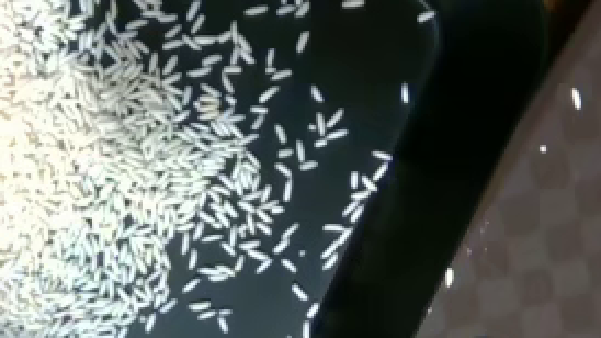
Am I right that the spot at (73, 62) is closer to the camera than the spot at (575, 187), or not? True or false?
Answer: True
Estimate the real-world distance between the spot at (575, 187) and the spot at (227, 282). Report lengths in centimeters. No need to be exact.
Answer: Approx. 12 centimetres
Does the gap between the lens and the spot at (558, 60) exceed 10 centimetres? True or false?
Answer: True
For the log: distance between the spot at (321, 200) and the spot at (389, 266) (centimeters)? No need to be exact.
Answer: Approx. 3 centimetres
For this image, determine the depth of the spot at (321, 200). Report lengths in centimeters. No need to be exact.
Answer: Approx. 23 centimetres
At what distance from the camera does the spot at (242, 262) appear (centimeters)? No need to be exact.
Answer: Approx. 23 centimetres
